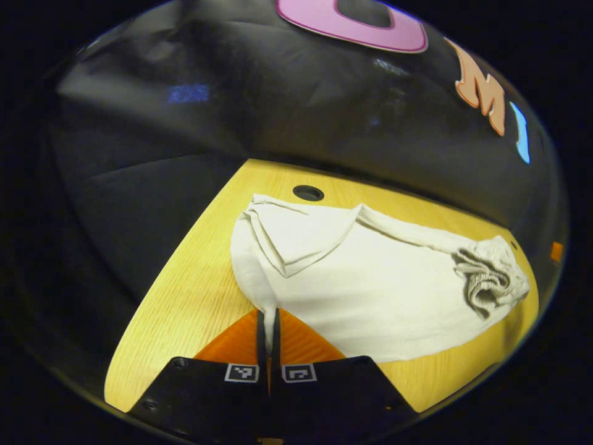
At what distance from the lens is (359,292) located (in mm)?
178

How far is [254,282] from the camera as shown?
164mm

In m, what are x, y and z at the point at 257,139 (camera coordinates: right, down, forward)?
(-0.080, -0.207, 0.394)

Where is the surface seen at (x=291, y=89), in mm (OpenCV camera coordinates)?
(2, -283, 295)

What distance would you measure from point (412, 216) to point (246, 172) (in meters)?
0.377

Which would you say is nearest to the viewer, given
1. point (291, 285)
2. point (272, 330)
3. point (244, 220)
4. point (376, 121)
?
point (272, 330)

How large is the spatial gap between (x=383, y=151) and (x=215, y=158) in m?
0.382

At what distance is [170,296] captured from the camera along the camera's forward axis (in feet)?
0.489

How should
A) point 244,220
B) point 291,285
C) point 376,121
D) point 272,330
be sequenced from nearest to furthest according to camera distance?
point 272,330 < point 291,285 < point 244,220 < point 376,121

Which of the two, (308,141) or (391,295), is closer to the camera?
(391,295)

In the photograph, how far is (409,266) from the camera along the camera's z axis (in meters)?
0.220

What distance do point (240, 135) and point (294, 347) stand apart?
0.434m

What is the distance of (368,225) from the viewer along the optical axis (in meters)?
0.269

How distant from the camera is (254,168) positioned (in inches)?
16.72

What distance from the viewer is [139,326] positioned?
11.2 centimetres

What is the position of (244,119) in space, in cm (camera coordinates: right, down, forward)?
(-9.9, -24.4, 34.9)

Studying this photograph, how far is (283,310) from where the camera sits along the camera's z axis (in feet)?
0.428

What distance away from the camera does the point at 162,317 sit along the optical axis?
0.128 meters

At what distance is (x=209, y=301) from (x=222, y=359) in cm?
9.9

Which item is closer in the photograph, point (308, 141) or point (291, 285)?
point (291, 285)

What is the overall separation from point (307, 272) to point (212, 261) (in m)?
0.103

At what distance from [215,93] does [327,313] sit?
0.446 m

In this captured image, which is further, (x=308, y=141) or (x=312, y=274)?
(x=308, y=141)
